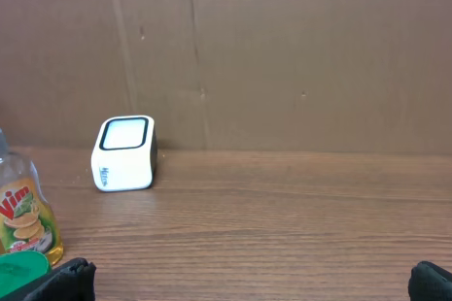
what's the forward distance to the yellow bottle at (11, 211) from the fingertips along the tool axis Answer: 18.4 cm ahead.
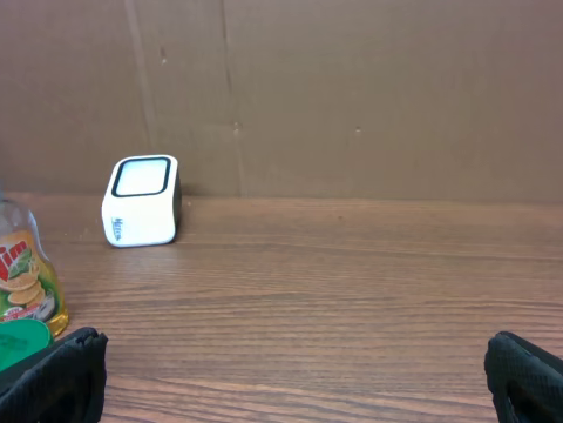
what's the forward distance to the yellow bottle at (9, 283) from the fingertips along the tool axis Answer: 18.3 cm ahead.
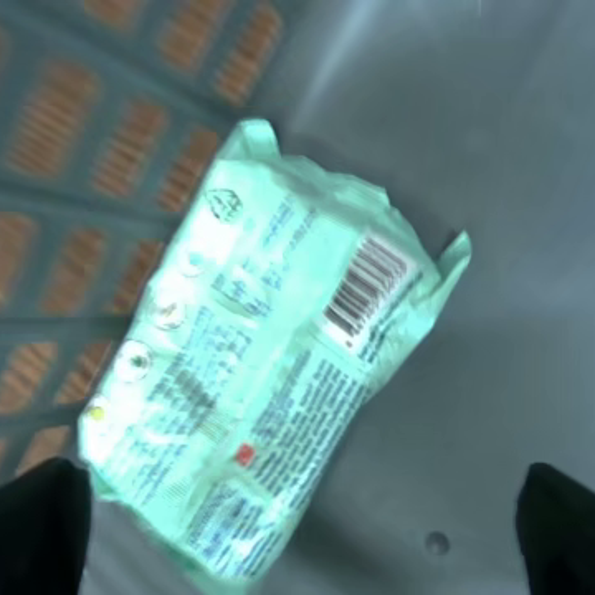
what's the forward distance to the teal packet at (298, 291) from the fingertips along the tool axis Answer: 5.8 cm ahead.
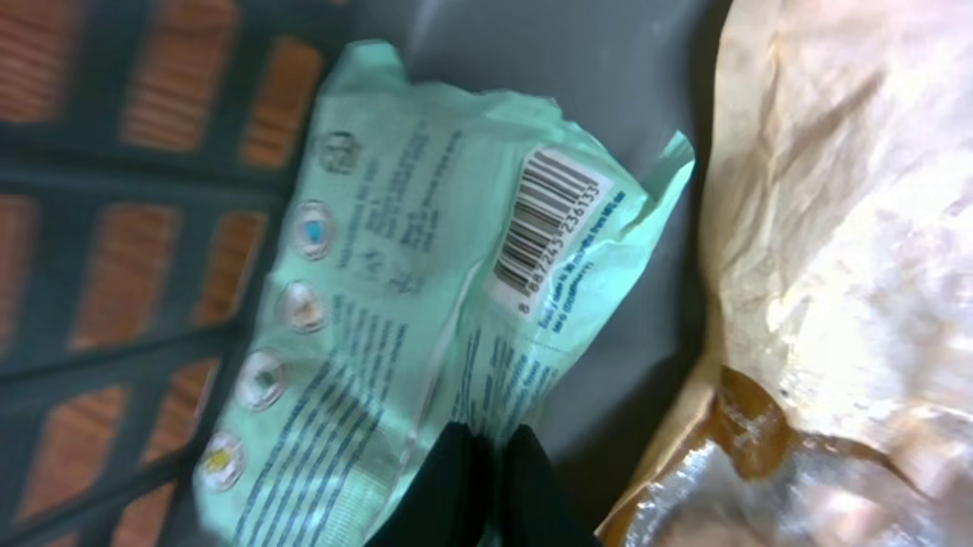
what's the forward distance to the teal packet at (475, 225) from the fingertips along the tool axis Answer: 1.4 cm ahead.
